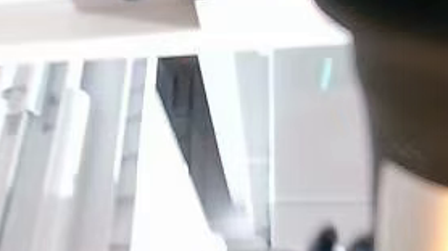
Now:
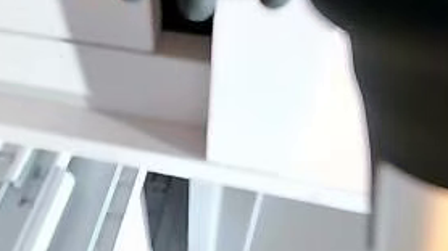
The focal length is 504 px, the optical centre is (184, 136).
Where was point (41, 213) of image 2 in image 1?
[64, 132]
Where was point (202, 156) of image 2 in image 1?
[198, 18]
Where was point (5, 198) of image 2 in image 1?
[28, 127]
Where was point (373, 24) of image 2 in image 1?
on the gripper
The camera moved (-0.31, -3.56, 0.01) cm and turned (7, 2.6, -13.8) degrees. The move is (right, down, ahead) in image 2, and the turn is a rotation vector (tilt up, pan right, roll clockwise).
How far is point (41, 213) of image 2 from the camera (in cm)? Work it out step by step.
In image 1: (64, 132)
Lens distortion: small
With the camera's turn undone = (64, 132) rotated by (-7, -2.6, 13.8) degrees = (36, 162)
Disparity in y = 162 - 213 = -51 px
Pixels from centre = 162 - 136 = 26 px
Depth = (focal length * move down - pixels from centre * move ahead) / disparity = (504 * (-3.56) - 26 * 0.01) / (-51) = (-1794.24 - 0.26) / (-51) = -1794.5 / (-51) = 35.2 cm
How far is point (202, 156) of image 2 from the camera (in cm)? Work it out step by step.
In image 1: (198, 18)
Lens distortion: small
With the camera's turn undone = (198, 18) rotated by (-7, -2.6, 13.8) degrees = (195, 85)
Disparity in y = 85 - 156 = -71 px
Pixels from centre = 85 - 136 = -51 px
Depth = (focal length * move down - pixels from centre * move ahead) / disparity = (504 * (-3.56) - (-51) * 0.01) / (-71) = (-1794.24 - (-0.51)) / (-71) = -1793.73 / (-71) = 25.3 cm
